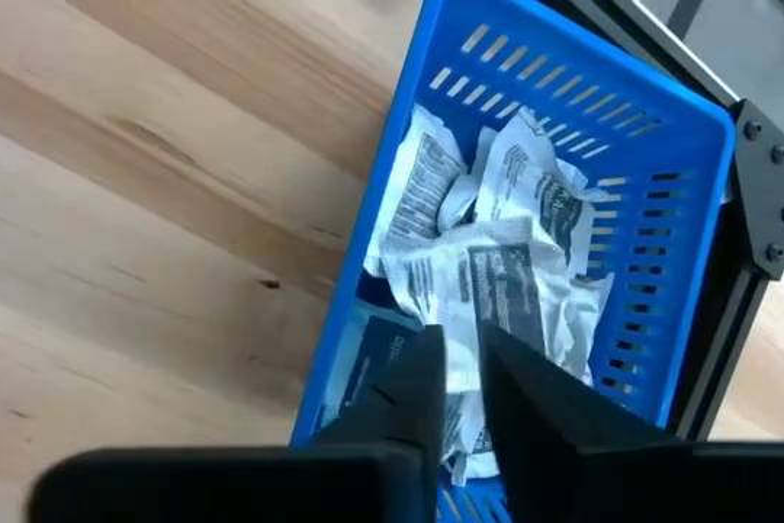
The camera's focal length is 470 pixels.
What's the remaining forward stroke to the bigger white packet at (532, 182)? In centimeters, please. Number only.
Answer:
7.3
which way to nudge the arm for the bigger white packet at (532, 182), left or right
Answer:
right
